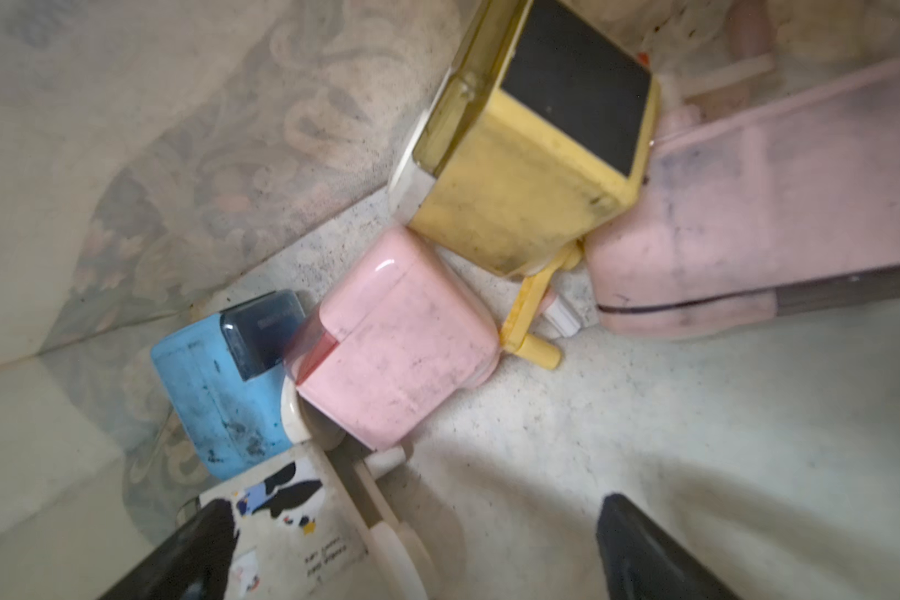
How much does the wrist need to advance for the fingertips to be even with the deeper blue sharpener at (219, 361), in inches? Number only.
3.1
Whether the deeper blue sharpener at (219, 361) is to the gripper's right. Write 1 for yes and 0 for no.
0
